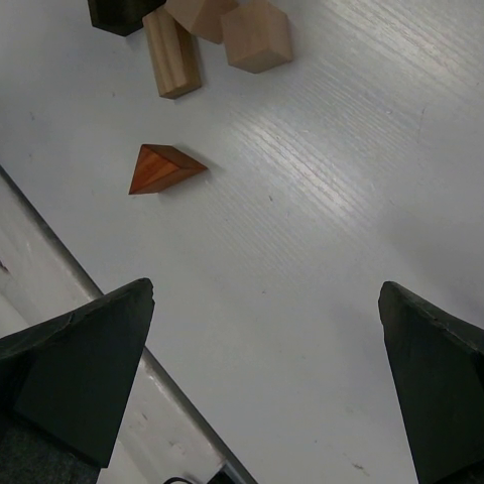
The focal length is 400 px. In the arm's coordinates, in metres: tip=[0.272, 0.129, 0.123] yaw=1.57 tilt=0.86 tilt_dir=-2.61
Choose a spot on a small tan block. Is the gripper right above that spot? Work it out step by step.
Small tan block: at (256, 27)
Where the gripper would land: (363, 244)
Offset right in the image: about -0.057 m
Offset up in the image: about 0.125 m
Image right, in the arm's axes = (cos(yaw), sin(yaw)) = (cos(1.57), sin(1.57)) = (0.001, 1.000)
Image up, in the arm's axes = (-sin(yaw), cos(yaw)) = (-1.000, 0.001)
Move = offset right * image right + offset up * image up = -0.057 * (0.001, 1.000) + 0.125 * (-1.000, 0.001) = (-0.125, -0.057) m
Target = tip + move = (0.272, 0.129) + (-0.125, -0.057) = (0.147, 0.072) m
Distance to move = sqrt((-0.125)^2 + (-0.057)^2) = 0.137 m
Lined up (within 0.02 m)? 0.137 >= 0.02, so no
